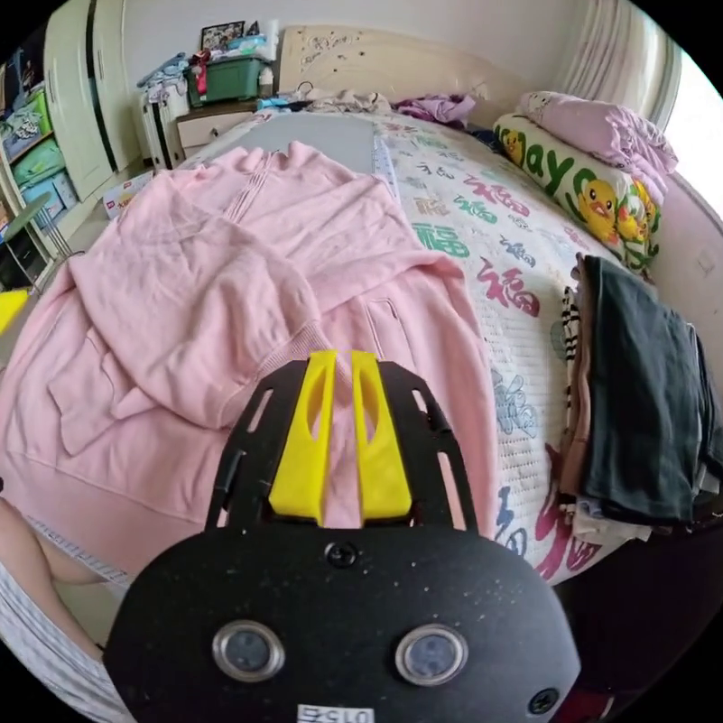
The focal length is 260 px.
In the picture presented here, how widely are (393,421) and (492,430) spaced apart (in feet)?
0.675

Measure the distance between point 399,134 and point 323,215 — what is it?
0.915 meters

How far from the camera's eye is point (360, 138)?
711mm

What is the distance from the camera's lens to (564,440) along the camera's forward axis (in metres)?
0.271

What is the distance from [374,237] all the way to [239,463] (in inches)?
14.56

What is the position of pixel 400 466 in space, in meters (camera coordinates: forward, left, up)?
(0.070, -0.011, -0.030)

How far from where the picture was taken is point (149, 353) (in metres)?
0.204

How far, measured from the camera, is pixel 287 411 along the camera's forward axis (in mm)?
85

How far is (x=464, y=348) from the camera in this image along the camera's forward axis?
0.945 feet

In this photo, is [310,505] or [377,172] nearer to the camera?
[310,505]

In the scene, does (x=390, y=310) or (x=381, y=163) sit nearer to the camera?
(x=390, y=310)

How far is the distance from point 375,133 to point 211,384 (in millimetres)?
1162

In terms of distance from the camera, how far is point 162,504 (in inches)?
6.09

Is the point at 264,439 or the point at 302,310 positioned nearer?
the point at 264,439

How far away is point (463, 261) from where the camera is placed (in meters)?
0.405

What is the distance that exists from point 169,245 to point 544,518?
624 millimetres

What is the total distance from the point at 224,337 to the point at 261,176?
1.385 feet

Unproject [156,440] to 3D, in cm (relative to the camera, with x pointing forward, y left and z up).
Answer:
(18.3, 18.7, -7.2)

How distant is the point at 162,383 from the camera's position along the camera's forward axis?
0.622ft

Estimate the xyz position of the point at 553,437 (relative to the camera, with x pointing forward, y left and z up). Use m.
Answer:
(0.278, -0.256, -0.099)

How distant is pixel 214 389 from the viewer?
204 mm

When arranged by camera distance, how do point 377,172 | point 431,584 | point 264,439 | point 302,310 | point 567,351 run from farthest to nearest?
point 377,172 > point 567,351 > point 302,310 > point 264,439 > point 431,584

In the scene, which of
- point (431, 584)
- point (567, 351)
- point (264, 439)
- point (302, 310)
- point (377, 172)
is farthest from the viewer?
point (377, 172)
